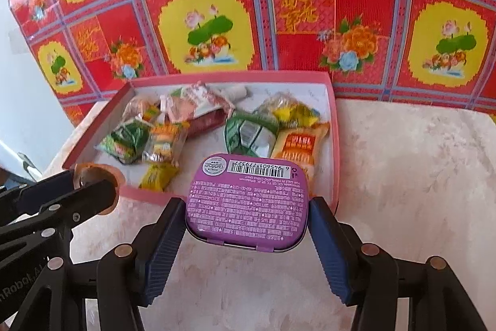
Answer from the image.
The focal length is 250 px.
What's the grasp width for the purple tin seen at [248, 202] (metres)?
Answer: Around 0.057 metres
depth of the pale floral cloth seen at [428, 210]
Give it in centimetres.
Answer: Around 16.2 centimetres
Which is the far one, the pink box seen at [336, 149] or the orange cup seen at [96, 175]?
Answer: The pink box
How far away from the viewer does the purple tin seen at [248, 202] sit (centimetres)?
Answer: Around 10.9 centimetres
